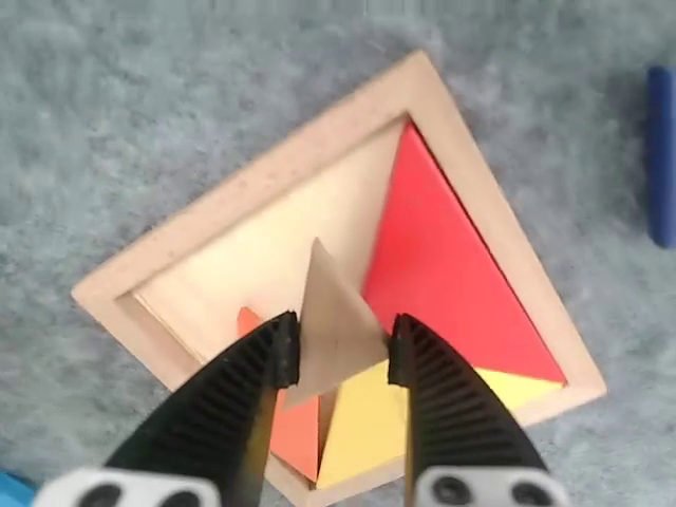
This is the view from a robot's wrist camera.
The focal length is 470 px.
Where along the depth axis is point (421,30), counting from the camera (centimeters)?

11.3 cm.

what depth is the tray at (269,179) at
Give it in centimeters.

12.3 cm.

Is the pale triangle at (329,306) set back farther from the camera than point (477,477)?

Yes.

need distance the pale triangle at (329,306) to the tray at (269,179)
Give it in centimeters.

3.6 cm.

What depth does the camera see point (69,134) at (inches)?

5.0 in.

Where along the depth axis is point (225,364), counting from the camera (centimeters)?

9.6 cm.

